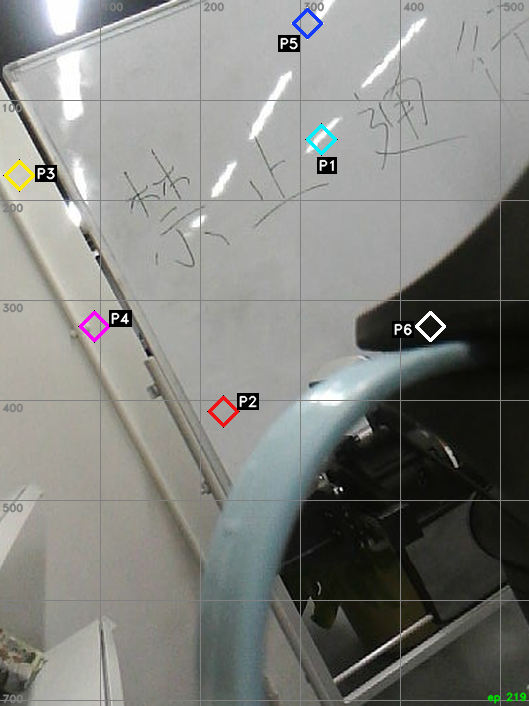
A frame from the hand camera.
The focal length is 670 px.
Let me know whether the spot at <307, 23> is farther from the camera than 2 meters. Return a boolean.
False
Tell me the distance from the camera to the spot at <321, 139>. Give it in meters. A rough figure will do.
1.2 meters.
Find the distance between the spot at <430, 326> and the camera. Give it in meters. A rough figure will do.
0.1 meters.
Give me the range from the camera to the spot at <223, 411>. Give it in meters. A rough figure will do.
1.2 meters.
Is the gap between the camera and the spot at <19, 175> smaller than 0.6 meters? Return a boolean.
False
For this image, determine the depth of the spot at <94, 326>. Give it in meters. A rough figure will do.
1.4 meters.
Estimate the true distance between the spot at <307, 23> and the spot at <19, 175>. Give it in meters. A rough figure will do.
0.7 meters.
